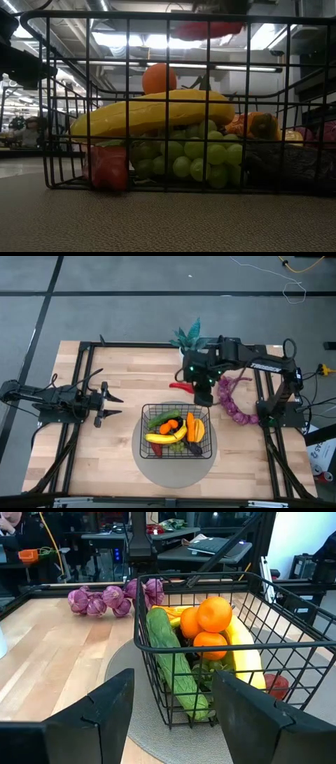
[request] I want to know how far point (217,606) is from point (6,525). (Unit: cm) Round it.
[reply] 219 centimetres
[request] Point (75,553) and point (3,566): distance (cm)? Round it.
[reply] 135 centimetres
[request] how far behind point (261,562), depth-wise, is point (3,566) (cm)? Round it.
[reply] 98 centimetres
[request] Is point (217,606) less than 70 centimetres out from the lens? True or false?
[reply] true
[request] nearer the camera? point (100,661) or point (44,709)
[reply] point (44,709)
